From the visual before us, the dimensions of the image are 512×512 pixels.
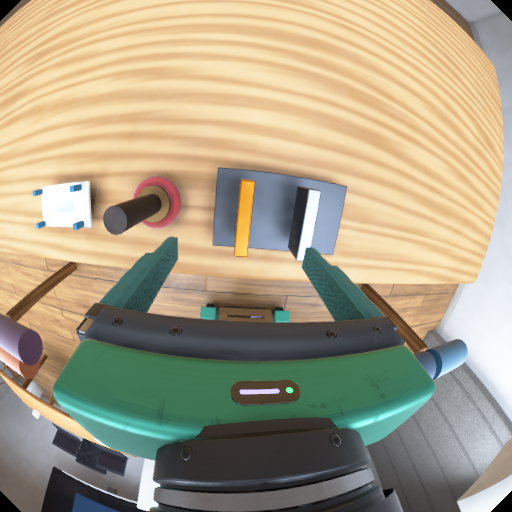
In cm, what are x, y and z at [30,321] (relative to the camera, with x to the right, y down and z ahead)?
(-256.6, 74.5, 128.7)

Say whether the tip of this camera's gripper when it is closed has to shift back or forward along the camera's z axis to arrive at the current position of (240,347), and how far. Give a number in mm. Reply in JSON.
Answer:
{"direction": "back", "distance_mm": 143}

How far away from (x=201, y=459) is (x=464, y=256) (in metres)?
0.858

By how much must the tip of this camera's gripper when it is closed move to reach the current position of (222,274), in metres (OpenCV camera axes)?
(-0.053, 0.040, 0.207)

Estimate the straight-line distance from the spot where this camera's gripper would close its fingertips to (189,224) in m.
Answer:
0.203

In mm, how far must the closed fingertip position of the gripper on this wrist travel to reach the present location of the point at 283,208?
157

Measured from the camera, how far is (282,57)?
0.850 feet

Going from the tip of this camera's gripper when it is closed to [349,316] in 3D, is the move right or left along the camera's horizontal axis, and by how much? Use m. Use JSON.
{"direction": "right", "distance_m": 0.073}

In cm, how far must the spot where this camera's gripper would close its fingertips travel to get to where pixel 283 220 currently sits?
15.6

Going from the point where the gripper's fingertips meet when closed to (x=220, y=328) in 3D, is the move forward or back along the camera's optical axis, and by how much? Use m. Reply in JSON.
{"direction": "back", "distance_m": 0.135}

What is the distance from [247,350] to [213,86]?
1.301ft

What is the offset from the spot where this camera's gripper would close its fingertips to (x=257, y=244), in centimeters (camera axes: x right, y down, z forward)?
(1.7, -1.6, 14.6)

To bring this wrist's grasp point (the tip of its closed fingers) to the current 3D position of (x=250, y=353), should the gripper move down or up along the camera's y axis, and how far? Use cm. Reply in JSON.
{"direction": "down", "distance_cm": 3.5}

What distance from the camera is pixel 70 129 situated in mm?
260

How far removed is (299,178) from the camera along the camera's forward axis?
1.037 feet

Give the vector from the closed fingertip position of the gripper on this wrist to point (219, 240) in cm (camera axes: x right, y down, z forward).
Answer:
(-4.7, -2.3, 13.7)

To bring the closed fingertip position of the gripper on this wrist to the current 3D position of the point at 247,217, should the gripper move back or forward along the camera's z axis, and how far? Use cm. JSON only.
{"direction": "forward", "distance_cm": 4.9}

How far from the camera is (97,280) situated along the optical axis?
1.180 m

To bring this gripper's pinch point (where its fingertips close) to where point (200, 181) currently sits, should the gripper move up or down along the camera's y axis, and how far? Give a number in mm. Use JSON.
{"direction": "up", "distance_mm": 128}
